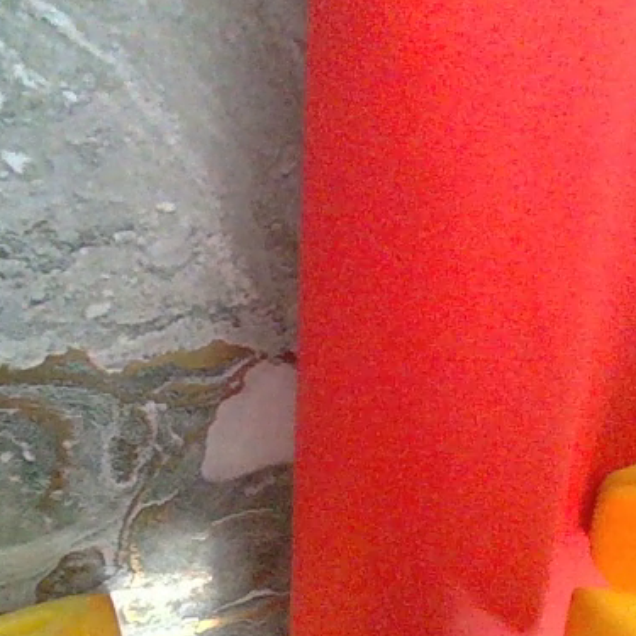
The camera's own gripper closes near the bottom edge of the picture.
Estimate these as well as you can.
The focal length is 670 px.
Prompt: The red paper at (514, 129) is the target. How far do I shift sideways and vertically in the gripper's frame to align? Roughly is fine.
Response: Go 2 cm to the right and 6 cm up.

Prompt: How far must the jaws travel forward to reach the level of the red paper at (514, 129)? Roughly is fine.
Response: The red paper at (514, 129) is 1 cm ahead.

